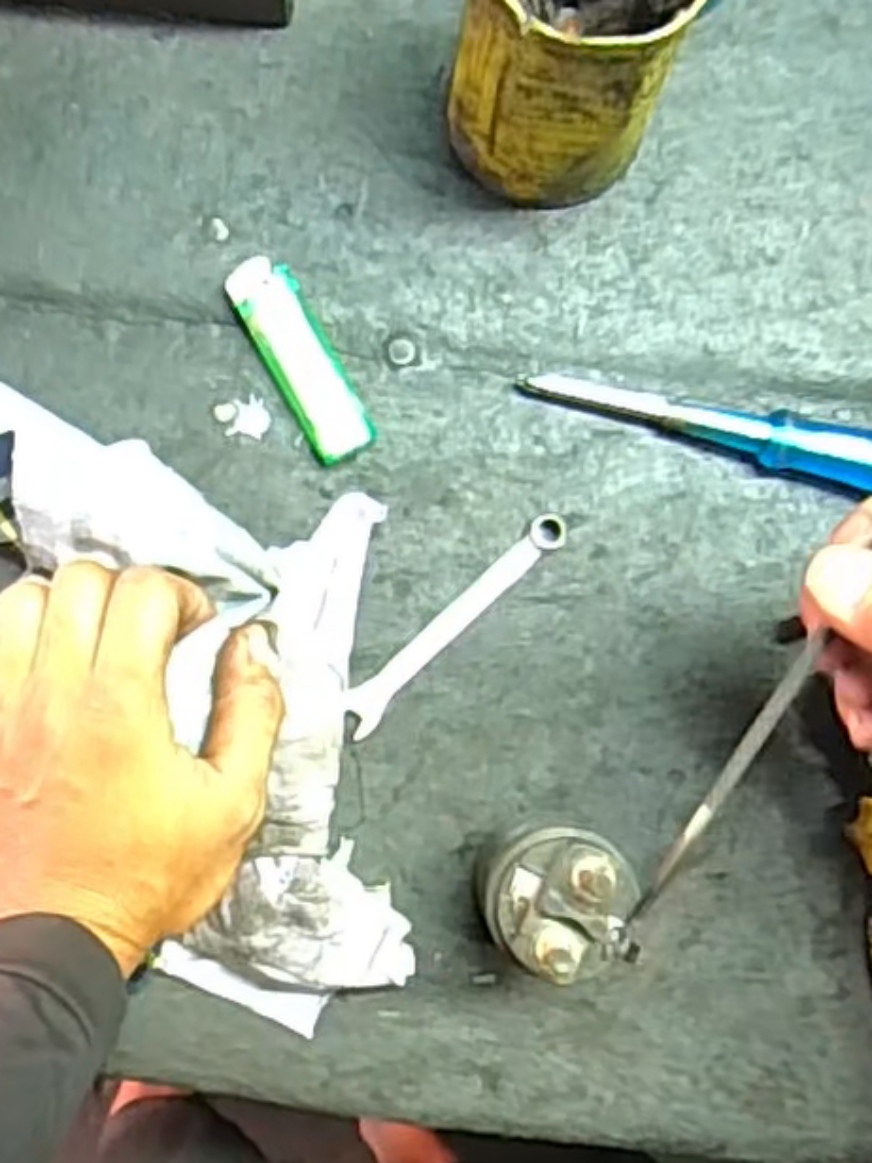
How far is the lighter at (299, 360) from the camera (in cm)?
42.9
